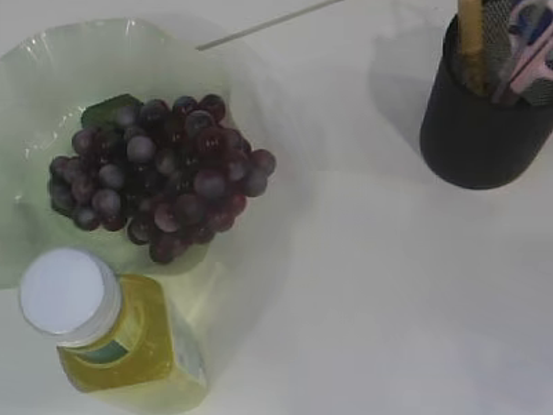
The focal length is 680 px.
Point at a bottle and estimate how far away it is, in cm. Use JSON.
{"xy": [127, 349], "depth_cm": 32.9}
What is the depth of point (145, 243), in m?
0.451
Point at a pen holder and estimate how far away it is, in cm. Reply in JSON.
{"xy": [480, 144], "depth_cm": 42.1}
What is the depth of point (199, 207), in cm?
40.3
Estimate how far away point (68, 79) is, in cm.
52.1
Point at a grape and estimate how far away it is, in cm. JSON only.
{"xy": [210, 185], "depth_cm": 40.1}
